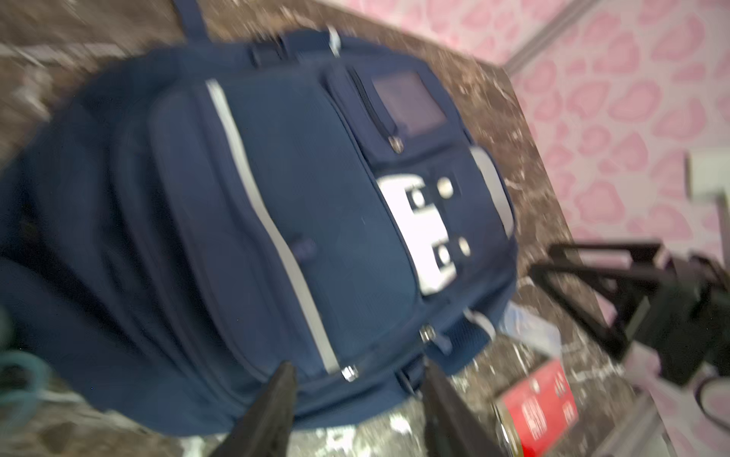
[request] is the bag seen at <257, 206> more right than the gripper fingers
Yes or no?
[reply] no
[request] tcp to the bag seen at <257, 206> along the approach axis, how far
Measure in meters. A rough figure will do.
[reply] About 0.12 meters along the axis.
